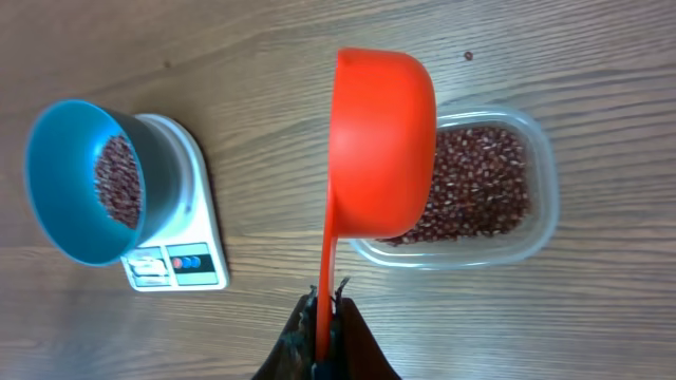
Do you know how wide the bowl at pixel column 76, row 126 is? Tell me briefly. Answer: Close to 165 mm.
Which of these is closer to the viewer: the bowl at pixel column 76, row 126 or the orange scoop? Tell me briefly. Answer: That would be the orange scoop.
